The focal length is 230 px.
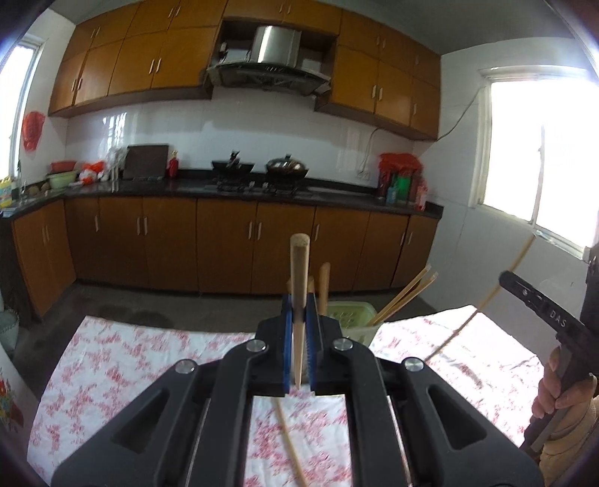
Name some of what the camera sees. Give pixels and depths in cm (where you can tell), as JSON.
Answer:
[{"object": "grey floor", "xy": [150, 304], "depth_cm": 137.1}, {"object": "dark countertop", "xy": [337, 191]}, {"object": "wooden chopstick", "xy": [300, 270]}, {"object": "floral tablecloth", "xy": [131, 356], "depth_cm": 32.3}, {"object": "light green utensil holder", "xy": [350, 318], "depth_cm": 39.0}]

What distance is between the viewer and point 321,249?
1.627m

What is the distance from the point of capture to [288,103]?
1.723 meters

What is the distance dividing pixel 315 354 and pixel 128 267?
1756mm

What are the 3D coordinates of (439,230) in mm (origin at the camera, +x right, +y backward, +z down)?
(1282, -1804, -127)

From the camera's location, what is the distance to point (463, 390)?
0.330 meters

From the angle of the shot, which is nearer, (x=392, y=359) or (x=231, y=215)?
(x=392, y=359)

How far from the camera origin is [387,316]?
33.5cm

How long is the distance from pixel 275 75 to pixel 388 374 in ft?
5.686

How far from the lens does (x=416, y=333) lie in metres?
0.540

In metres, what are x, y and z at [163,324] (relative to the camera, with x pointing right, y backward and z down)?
(-0.865, -1.228, 0.515)

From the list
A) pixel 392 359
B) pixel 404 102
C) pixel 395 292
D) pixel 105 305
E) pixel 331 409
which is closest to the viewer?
pixel 331 409

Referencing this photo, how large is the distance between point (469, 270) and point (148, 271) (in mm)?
2428

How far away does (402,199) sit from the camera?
2.012 m

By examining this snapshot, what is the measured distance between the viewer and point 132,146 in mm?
1467

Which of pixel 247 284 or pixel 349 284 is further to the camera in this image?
pixel 349 284

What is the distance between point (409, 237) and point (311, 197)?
895 millimetres

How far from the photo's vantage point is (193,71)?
113.8 cm
